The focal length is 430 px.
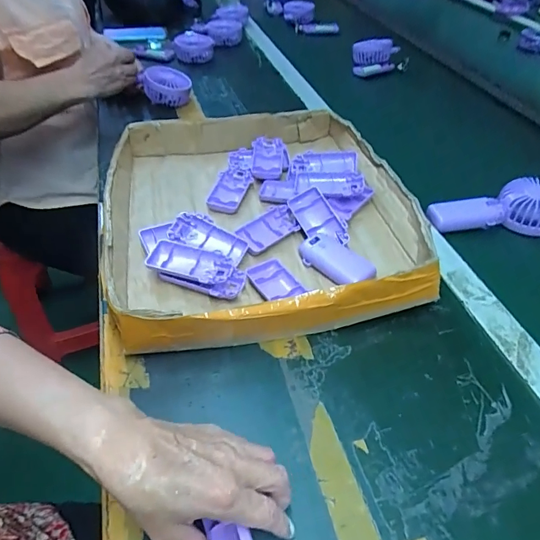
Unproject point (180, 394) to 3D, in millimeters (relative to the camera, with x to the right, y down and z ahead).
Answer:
(-85, 118, 398)

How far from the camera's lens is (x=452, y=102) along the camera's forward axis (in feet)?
3.899

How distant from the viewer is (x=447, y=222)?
0.600m

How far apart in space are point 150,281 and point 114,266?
0.144 ft

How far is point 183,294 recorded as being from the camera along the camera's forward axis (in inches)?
18.85

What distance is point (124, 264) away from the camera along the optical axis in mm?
487

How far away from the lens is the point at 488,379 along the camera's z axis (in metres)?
0.427

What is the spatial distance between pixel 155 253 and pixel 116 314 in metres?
0.120

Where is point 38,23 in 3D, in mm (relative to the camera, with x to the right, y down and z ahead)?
(-386, -408, 706)

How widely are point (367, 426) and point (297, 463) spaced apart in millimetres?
72

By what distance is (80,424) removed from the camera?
10.47 inches

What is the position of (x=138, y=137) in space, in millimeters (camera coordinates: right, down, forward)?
(-210, -210, 676)

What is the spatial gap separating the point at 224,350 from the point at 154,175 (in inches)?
13.85

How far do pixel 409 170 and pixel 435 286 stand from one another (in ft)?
3.587

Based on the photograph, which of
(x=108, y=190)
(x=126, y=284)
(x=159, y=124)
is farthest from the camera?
(x=159, y=124)

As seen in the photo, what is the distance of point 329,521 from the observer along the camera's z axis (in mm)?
327

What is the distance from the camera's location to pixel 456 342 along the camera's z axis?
1.496ft

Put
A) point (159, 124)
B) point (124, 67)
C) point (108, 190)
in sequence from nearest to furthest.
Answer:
point (108, 190), point (159, 124), point (124, 67)

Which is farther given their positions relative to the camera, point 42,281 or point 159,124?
point 42,281

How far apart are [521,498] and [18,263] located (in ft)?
3.673

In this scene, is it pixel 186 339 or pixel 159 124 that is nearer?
pixel 186 339

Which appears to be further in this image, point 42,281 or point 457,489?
point 42,281

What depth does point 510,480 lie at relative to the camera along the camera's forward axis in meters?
0.358
